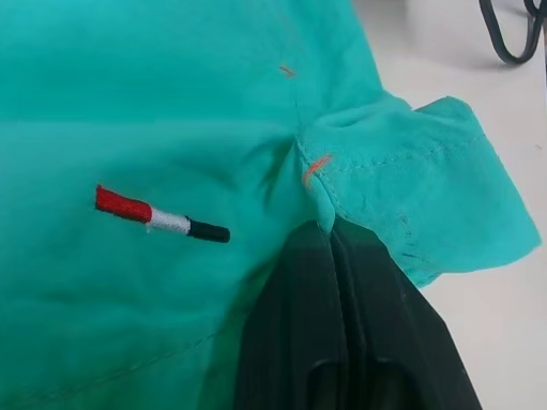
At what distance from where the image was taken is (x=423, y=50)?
0.225 metres

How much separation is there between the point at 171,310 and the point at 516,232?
0.310 feet

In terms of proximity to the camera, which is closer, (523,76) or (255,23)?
(255,23)

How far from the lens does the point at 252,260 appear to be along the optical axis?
0.319 ft

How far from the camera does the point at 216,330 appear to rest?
0.282 feet

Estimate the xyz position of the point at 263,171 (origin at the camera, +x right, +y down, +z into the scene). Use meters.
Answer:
(-0.002, -0.008, 0.106)

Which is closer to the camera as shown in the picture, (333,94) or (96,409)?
(96,409)

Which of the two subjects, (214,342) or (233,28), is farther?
(233,28)

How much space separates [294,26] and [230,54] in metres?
0.031

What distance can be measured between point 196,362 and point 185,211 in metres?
0.032

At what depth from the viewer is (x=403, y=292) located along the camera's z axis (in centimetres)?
6.8

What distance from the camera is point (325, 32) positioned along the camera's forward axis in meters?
0.137

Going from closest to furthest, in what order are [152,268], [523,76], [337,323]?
[337,323] < [152,268] < [523,76]

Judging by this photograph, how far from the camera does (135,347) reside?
3.05 inches

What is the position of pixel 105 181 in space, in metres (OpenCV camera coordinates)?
(-0.032, -0.005, 0.082)

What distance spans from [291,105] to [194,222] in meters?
0.047

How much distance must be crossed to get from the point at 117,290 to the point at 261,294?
0.028m

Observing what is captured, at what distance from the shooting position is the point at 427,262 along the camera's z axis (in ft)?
0.355

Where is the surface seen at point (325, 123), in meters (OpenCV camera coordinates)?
(0.014, -0.022, 0.114)

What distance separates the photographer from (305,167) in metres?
0.101

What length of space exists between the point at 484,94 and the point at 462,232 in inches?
5.92

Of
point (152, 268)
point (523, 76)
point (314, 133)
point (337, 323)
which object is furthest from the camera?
point (523, 76)

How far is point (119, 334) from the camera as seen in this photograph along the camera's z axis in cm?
7.7
